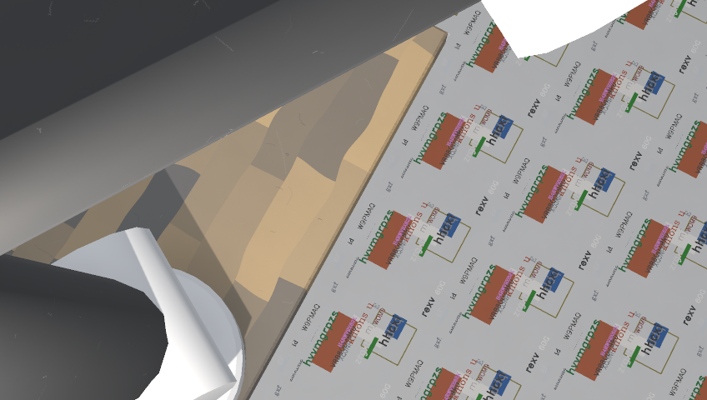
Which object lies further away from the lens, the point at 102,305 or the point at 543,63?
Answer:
point at 543,63
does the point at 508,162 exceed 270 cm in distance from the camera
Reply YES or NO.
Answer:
NO.
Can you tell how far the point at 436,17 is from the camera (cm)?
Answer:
39.6
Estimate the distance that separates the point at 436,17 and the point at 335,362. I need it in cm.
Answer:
153.8
